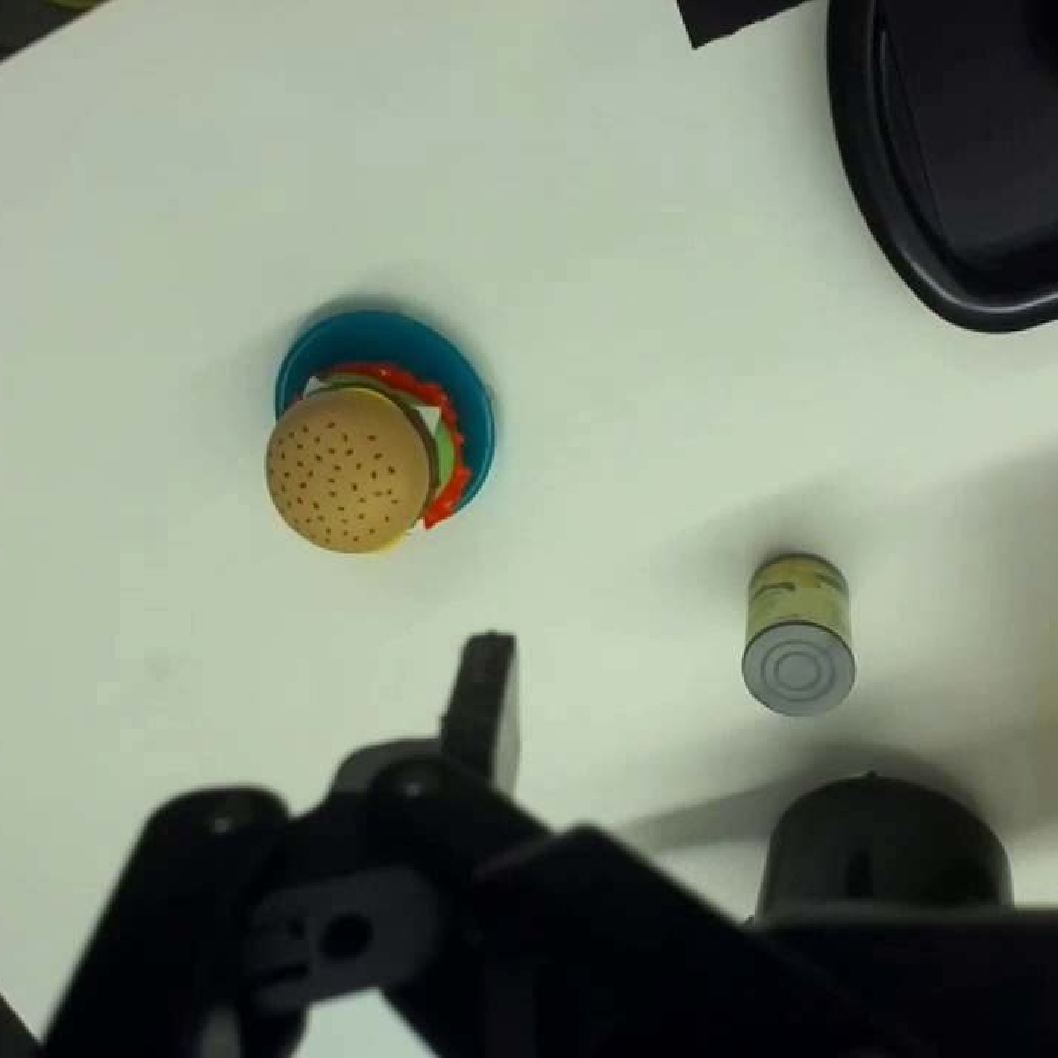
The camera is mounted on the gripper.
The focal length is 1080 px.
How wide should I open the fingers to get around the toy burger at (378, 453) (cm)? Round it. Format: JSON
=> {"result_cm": 9}
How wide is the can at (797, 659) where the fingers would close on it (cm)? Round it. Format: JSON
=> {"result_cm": 4}
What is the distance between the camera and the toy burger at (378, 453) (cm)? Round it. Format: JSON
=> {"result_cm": 41}
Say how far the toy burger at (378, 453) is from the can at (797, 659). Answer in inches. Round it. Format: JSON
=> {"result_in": 7}
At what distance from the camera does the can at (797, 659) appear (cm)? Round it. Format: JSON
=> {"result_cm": 42}
